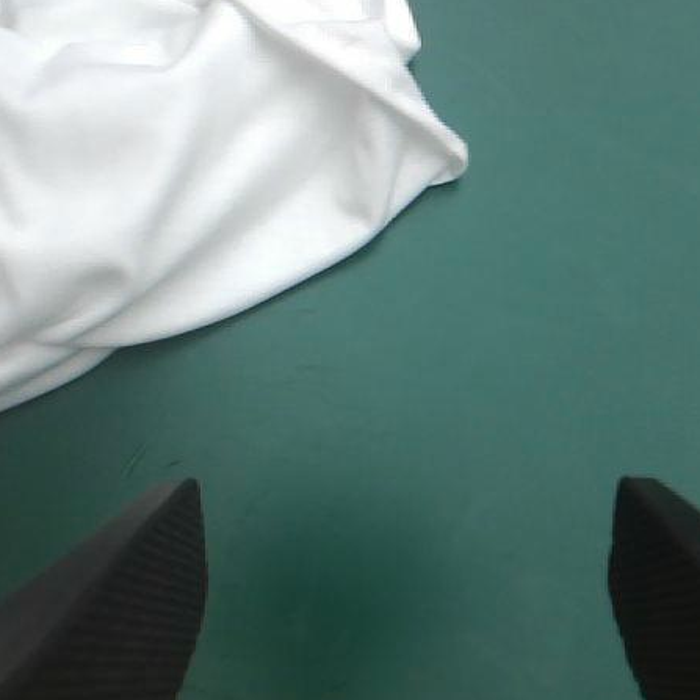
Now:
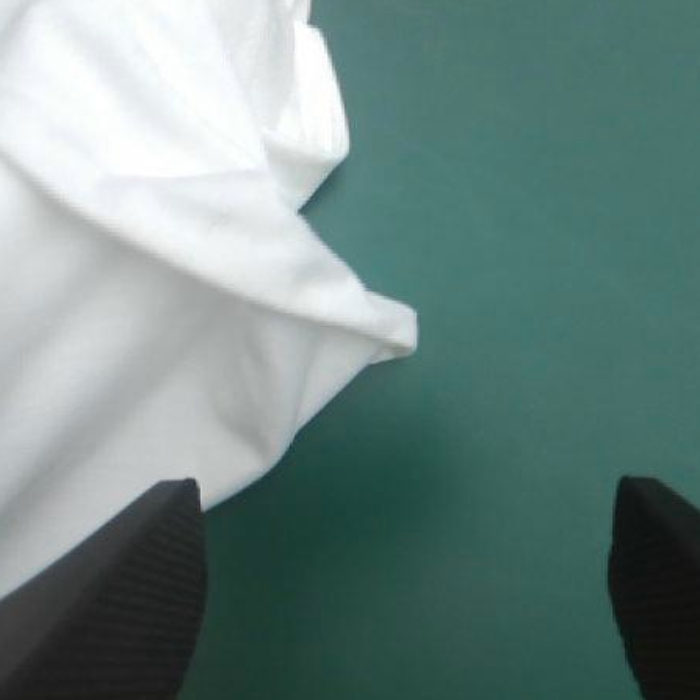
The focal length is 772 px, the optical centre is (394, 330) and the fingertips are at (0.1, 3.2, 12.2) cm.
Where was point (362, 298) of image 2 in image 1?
[431, 114]
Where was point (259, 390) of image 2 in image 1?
[368, 172]
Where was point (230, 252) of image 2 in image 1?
[357, 60]
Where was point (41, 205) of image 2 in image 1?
[256, 35]
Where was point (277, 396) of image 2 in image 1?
[379, 175]
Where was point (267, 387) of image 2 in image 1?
[373, 168]
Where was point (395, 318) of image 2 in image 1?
[453, 136]
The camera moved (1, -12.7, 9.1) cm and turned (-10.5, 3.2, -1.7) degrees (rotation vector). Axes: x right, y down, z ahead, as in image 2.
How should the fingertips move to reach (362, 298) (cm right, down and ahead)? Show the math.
Same point in image 1: (431, 114)
Lens distortion: small
Without the rotation = (431, 114) rotated by (10.5, -3.2, 1.7) degrees = (398, -48)
Disparity in y = -48 - 298 = -346 px
Pixels from centre = -48 - 330 = -378 px
Depth = (focal length * move down - pixels from centre * move ahead) / disparity = (772 * (-12.7) - (-378) * 9.1) / (-346) = (-9804.4 - (-3439.8)) / (-346) = -6364.6 / (-346) = 18.4 cm
Right of the camera = (x - centre x) * depth / focal length = (362 - 394) * 18.4 / 772 = -0.8 cm
Down from the camera = (y - centre y) * depth / focal length = (298 - 330) * 18.4 / 772 = -0.8 cm
Offset = (right, down, depth) - fingertips = (-0.8, -0.8, 18.4) - (0.1, 3.2, 12.2) = (-0.9, -4.0, 6.2) cm
Between the fingers? no
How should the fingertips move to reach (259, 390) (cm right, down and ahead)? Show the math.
Same point in image 1: (368, 172)
Lens distortion: small
Without the rotation = (368, 172) rotated by (10.5, -3.2, 1.7) degrees = (329, 15)
Disparity in y = 15 - 390 = -375 px
Pixels from centre = 15 - 330 = -315 px
Depth = (focal length * move down - pixels from centre * move ahead) / disparity = (772 * (-12.7) - (-315) * 9.1) / (-375) = (-9804.4 - (-2866.5)) / (-375) = -6937.9 / (-375) = 18.5 cm
Right of the camera = (x - centre x) * depth / focal length = (259 - 394) * 18.5 / 772 = -3.2 cm
Down from the camera = (y - centre y) * depth / focal length = (390 - 330) * 18.5 / 772 = 1.4 cm
Offset = (right, down, depth) - fingertips = (-3.2, 1.4, 18.5) - (0.1, 3.2, 12.2) = (-3.3, -1.8, 6.3) cm
Between the fingers? no
